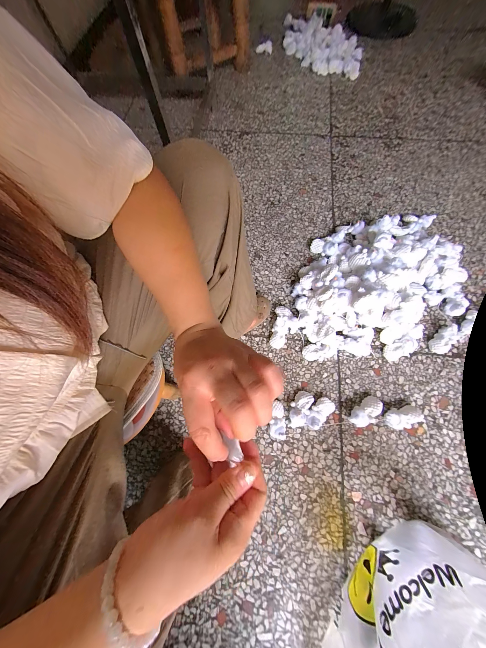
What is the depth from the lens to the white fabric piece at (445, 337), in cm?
57.7
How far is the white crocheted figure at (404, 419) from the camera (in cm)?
51.0
